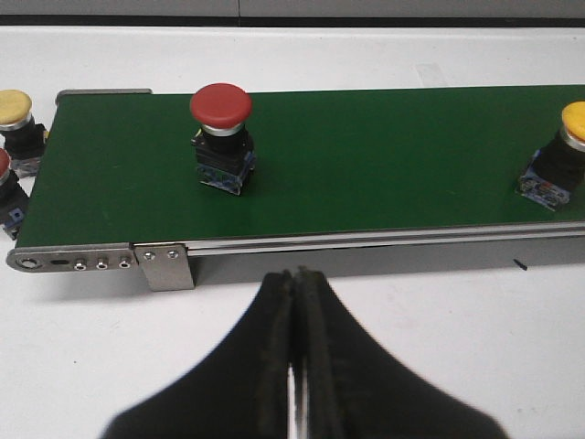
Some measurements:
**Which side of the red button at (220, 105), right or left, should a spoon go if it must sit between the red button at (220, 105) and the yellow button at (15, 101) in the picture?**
Left.

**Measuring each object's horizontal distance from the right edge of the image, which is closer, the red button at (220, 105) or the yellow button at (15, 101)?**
The red button.

